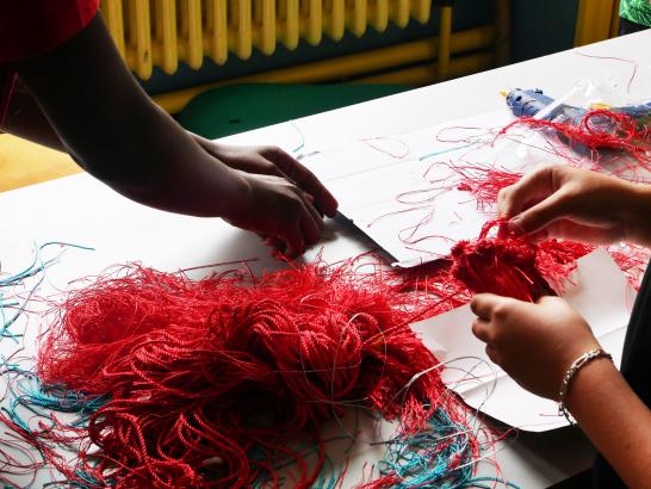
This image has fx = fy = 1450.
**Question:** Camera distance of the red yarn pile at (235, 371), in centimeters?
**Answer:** Around 129.9 cm.

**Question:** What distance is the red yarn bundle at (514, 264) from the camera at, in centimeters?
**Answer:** I'd estimate 135.6 cm.

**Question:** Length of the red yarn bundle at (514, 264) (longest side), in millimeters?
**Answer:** 127 mm end to end.

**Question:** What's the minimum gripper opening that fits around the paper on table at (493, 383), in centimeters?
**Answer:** Best guess: 19.0 cm.

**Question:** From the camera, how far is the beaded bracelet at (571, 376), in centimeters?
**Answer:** Its depth is about 119.7 cm.

